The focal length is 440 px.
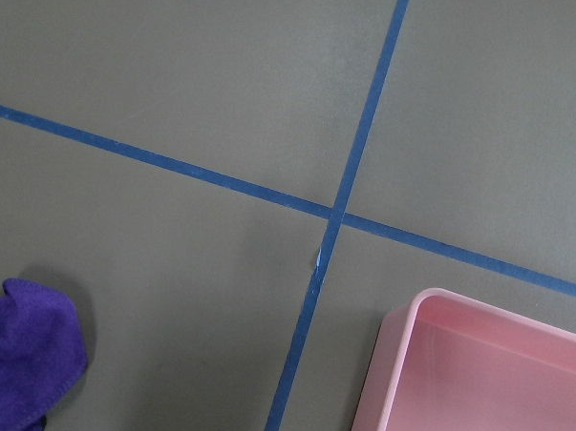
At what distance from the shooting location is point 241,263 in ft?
1.15

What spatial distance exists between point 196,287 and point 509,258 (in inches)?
9.92

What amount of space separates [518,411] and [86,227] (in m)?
0.36

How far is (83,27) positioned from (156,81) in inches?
3.40

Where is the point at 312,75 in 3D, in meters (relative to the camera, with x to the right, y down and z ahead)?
(0.022, -0.123, 0.389)

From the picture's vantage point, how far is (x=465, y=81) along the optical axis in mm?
389

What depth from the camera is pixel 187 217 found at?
1.180 feet

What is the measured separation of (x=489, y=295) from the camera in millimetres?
348

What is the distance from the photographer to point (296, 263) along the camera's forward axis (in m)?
0.35

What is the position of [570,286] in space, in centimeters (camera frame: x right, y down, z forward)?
(22.6, 5.7, 35.0)

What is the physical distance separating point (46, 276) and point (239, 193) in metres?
0.16

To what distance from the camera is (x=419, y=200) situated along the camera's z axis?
0.36 m

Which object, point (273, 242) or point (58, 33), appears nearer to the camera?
point (273, 242)

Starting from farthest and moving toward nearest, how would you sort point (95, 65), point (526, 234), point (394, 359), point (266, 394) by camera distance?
point (95, 65), point (526, 234), point (266, 394), point (394, 359)

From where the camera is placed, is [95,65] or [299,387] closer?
[299,387]

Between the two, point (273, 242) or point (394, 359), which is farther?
point (273, 242)

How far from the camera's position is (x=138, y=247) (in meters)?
0.35

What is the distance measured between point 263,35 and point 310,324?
10.07 inches

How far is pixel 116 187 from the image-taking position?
0.36m

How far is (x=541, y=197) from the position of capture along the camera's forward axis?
1.204 feet

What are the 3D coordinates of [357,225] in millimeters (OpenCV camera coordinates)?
(57, 8, 360)

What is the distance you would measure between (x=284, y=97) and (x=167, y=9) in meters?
0.14

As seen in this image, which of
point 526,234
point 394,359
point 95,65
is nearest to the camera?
point 394,359
